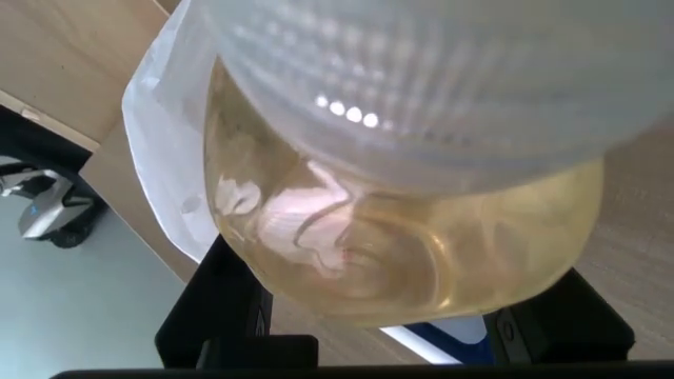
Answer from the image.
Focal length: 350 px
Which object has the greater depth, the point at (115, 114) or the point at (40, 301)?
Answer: point at (40, 301)
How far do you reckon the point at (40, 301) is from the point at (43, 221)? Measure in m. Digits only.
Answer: 0.38
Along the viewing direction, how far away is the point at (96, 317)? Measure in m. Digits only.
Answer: 1.37
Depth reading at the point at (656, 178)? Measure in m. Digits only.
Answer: 0.27
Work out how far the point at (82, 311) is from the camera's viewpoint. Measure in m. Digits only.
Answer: 1.41
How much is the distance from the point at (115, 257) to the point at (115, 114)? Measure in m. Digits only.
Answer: 1.09
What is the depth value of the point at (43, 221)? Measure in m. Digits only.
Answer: 1.44
